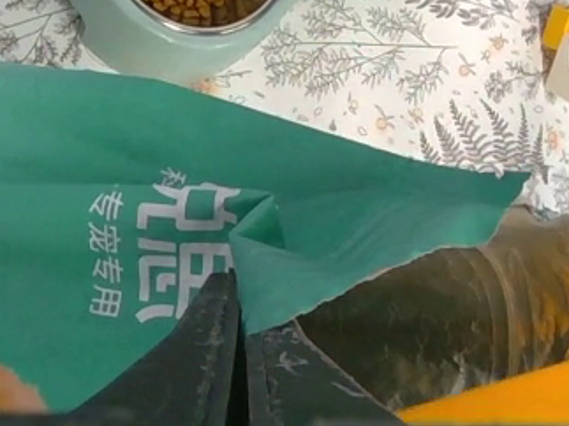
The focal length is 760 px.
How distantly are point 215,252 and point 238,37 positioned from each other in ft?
0.95

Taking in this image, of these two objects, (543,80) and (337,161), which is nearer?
(337,161)

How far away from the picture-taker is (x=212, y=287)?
0.13m

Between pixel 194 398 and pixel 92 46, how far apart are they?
15.31 inches

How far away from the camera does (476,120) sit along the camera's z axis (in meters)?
0.59

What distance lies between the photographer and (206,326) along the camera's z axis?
0.362 ft

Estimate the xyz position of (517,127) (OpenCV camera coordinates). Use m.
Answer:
(0.185, -0.069, 0.613)

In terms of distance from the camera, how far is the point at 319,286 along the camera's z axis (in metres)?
0.13

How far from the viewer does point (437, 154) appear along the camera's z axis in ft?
1.89

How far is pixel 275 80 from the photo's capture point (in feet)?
1.66

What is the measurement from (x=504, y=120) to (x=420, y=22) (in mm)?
109

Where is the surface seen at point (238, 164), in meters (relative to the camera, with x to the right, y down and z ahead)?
(-0.012, -0.012, 0.187)

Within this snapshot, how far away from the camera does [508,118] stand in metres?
0.61

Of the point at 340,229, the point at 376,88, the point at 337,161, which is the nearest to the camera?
the point at 340,229

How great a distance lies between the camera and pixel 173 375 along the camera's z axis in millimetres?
91

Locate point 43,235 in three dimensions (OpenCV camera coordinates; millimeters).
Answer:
(-59, 5, 182)

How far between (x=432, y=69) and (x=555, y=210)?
169mm

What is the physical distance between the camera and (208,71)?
18.23 inches

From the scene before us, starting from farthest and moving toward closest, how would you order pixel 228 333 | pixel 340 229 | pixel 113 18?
1. pixel 113 18
2. pixel 340 229
3. pixel 228 333

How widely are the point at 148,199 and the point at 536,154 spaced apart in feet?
1.67

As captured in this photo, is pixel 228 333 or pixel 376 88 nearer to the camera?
pixel 228 333

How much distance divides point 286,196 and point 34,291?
0.211 ft

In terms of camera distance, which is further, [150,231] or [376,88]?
[376,88]
